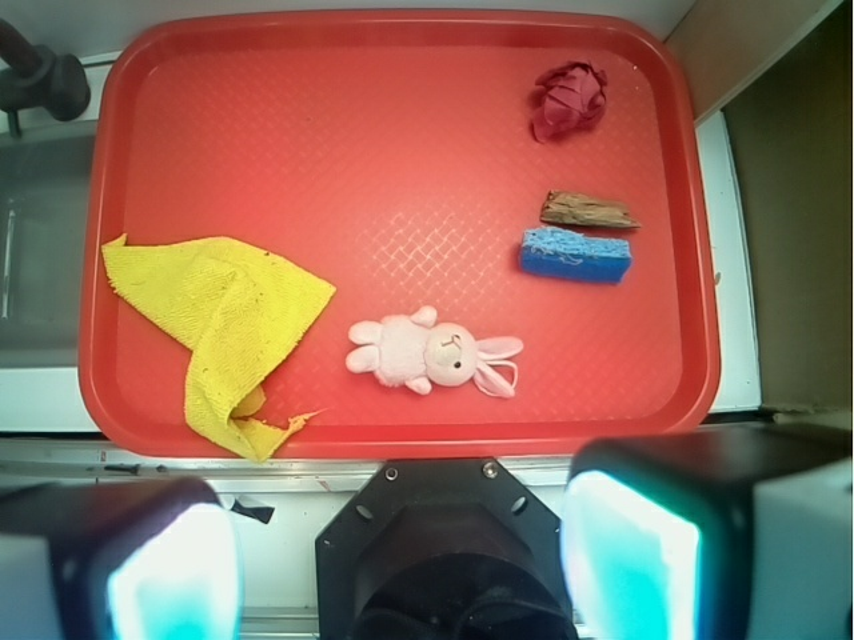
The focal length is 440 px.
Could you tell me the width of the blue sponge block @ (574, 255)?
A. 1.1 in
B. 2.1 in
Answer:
A.
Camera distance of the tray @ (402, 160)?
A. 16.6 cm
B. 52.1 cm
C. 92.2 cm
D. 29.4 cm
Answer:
D.
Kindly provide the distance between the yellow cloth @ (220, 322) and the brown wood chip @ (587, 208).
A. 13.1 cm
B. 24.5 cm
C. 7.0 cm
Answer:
B.
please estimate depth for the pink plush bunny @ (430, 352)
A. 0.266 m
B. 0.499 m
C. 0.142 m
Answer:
A.
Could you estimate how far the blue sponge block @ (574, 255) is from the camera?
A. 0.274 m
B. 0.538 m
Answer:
A.
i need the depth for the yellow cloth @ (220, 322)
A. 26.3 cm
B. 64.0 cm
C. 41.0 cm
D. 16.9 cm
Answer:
A.
